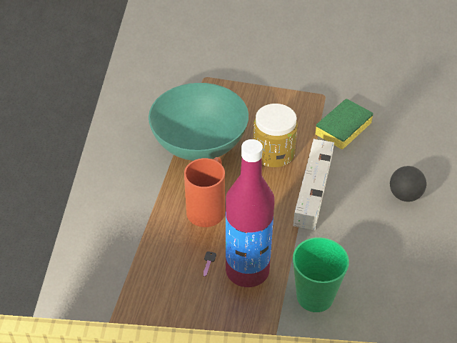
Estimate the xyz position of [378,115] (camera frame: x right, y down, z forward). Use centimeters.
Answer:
(31.3, -11.7, 157.2)

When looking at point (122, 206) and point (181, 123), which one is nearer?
point (122, 206)

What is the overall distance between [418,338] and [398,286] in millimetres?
101

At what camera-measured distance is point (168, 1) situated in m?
1.85

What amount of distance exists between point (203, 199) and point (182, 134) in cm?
25.2

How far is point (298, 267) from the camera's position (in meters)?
1.24

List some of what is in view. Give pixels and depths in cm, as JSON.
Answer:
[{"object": "sponge", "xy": [343, 123], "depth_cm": 151.1}, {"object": "mug", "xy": [206, 199], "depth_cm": 130.9}]

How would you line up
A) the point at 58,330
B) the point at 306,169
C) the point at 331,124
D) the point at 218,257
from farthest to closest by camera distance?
the point at 331,124, the point at 306,169, the point at 218,257, the point at 58,330

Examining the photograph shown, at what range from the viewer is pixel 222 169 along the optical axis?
132.0 cm

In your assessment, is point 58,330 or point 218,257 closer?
point 58,330

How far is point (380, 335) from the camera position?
3.990 ft

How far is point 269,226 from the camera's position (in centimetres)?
118.1

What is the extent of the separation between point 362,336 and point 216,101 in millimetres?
575

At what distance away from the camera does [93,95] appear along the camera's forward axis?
252.9cm

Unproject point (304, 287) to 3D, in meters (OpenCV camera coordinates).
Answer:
(0.121, 0.184, 1.192)

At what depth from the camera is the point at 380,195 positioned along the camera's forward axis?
1421mm

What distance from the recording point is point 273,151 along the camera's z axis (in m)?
1.43

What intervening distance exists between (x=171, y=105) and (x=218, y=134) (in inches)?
4.44
